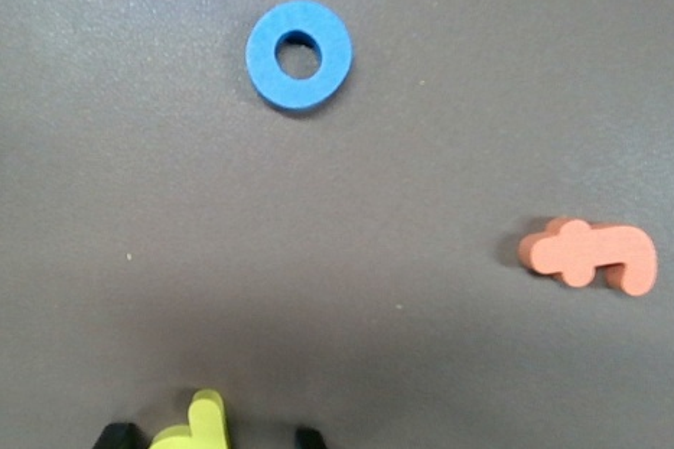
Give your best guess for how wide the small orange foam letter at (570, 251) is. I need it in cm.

Looks like 1.5 cm.

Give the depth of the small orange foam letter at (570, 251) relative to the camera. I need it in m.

It's 0.136 m away.

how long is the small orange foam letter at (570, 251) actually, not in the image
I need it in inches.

That's around 1.3 in.

